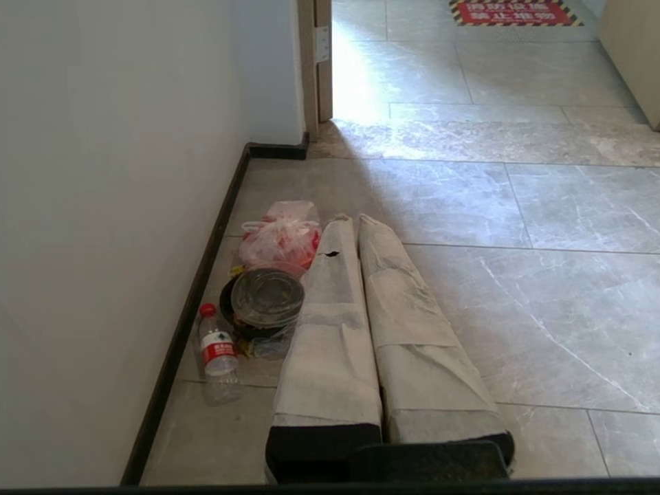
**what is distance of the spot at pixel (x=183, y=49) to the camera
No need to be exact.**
approximately 0.86 metres

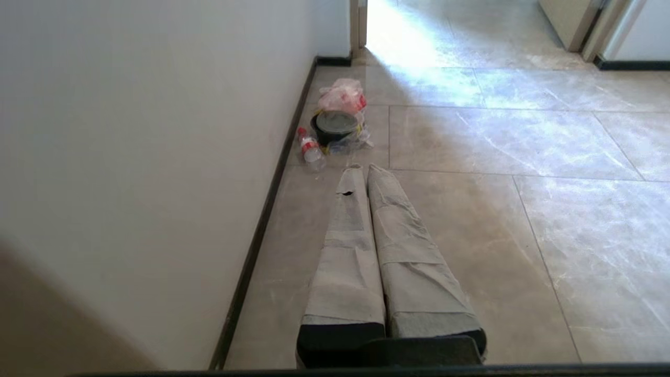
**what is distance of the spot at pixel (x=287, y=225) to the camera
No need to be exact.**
approximately 1.01 metres

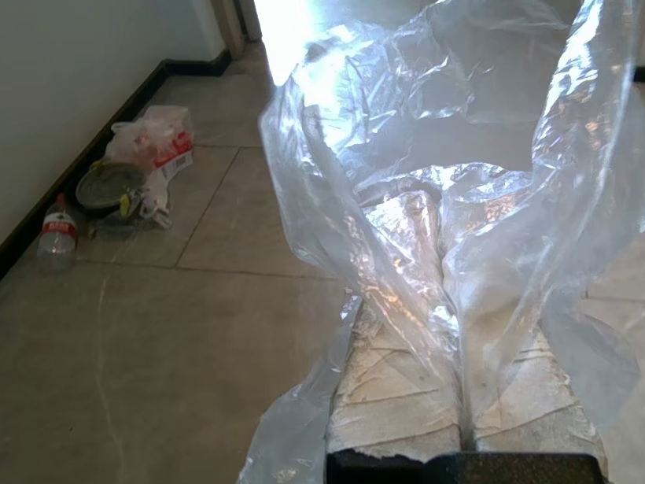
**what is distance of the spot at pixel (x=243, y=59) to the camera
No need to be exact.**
approximately 1.71 metres

